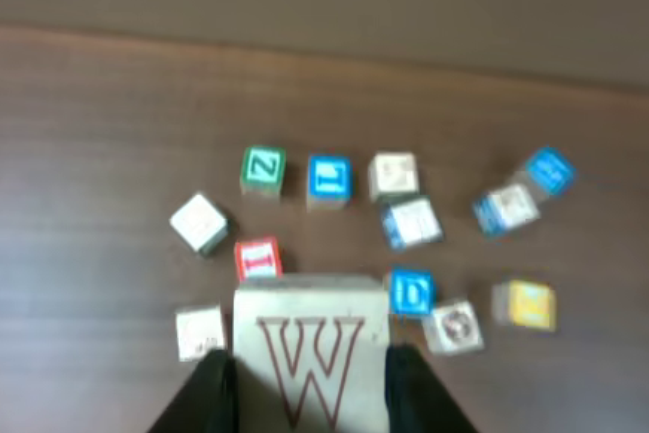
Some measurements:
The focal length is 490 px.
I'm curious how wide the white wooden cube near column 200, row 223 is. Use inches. around 1.5 in
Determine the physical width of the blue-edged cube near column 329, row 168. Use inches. around 1.3 in
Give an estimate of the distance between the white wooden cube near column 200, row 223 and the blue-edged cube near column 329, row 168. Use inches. around 4.1 in
